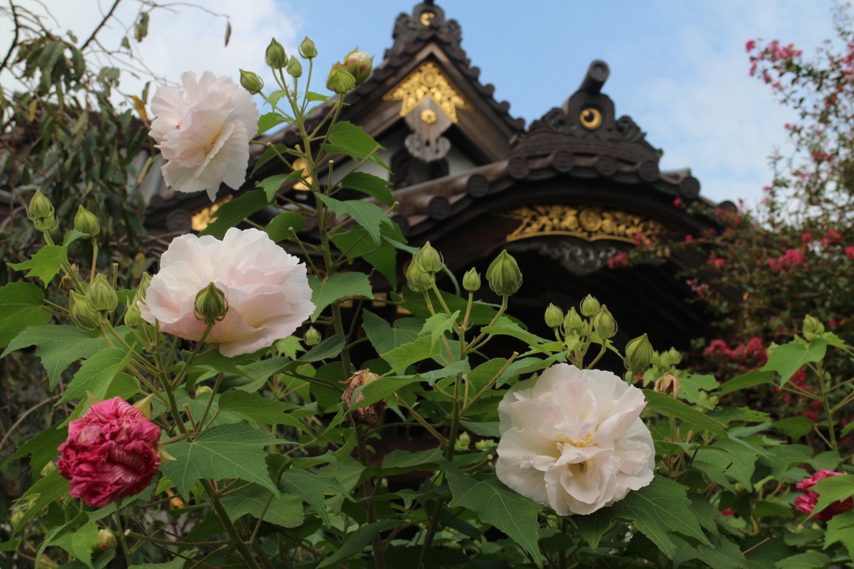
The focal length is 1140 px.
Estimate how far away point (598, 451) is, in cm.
95.7
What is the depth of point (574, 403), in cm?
98.4
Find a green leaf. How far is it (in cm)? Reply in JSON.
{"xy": [220, 457], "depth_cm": 90.5}
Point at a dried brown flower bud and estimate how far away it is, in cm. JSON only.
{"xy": [366, 410], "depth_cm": 102.0}
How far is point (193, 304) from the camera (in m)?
0.90
